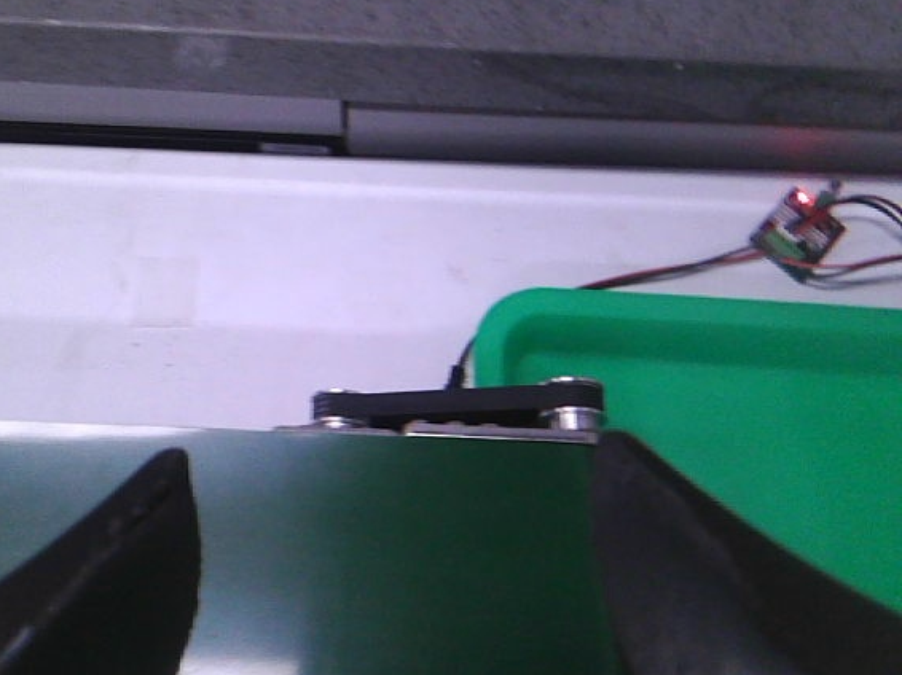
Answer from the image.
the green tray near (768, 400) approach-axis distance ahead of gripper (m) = 0.228
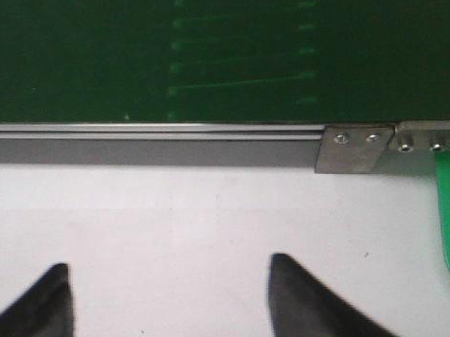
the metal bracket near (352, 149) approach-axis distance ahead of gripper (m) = 0.135
